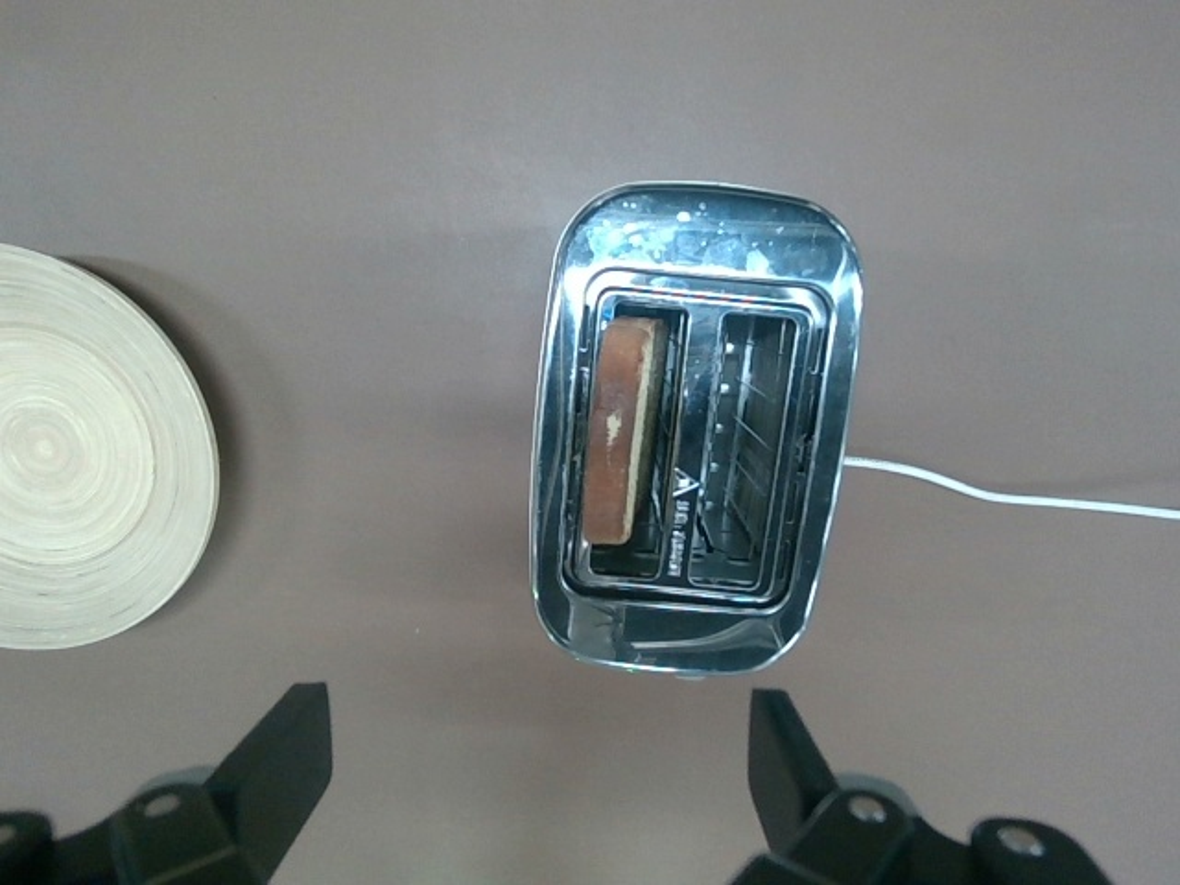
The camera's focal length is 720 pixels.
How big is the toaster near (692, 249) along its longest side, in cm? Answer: 24.7 centimeters.
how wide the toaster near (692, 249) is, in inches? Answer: Around 6.1 inches across.
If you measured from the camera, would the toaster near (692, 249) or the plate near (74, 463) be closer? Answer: The toaster is the nearer one.
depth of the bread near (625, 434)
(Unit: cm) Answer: The depth is 30.7 centimeters.
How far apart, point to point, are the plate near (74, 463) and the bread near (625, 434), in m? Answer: My estimate is 0.478 meters.
